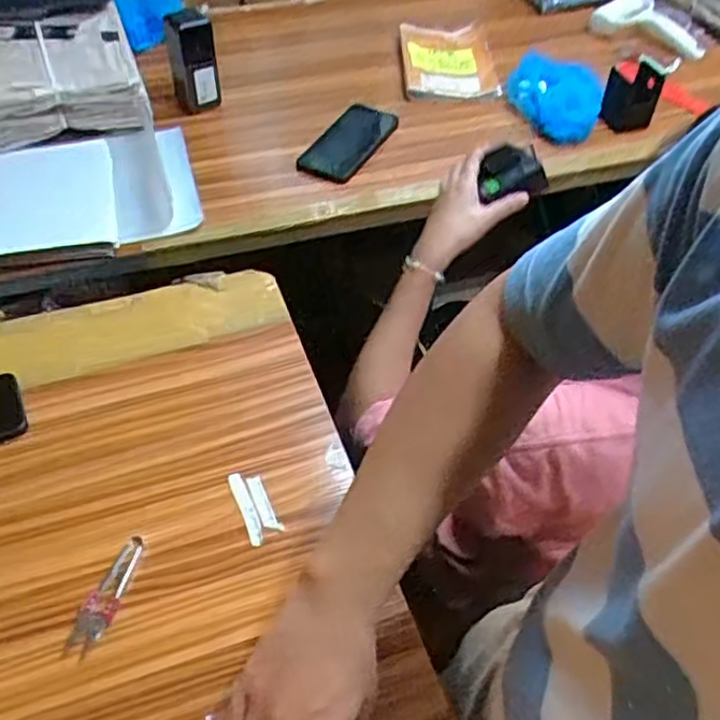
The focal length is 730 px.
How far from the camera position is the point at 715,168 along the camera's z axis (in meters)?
0.321

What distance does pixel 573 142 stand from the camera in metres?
1.047

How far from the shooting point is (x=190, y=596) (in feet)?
1.984

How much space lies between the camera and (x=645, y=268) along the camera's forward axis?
38.7 cm

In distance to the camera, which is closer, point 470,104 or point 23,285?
point 23,285

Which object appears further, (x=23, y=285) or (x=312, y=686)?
(x=23, y=285)

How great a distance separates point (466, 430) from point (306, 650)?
178 millimetres

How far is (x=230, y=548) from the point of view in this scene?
2.084 ft

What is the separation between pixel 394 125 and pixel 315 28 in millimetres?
333

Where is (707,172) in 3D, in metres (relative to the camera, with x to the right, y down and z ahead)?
(0.155, -0.083, 0.325)

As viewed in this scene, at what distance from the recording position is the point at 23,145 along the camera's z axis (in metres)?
0.967

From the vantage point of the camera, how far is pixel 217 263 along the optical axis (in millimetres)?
938

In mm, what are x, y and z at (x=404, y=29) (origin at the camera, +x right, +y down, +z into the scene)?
(73, -540, 1196)

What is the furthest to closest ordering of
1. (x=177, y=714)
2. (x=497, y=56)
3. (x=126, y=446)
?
(x=497, y=56)
(x=126, y=446)
(x=177, y=714)

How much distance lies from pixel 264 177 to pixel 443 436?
1.982 feet

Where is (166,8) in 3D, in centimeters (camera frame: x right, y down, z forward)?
(-31.9, -57.8, 120.1)

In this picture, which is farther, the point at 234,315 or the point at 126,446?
the point at 234,315

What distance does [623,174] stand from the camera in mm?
1050

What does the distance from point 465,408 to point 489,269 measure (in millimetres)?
630

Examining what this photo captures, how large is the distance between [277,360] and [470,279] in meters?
0.432

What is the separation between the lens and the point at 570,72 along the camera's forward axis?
1092 millimetres

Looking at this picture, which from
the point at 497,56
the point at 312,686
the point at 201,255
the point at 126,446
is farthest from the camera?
the point at 497,56

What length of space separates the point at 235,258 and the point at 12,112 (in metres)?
0.347
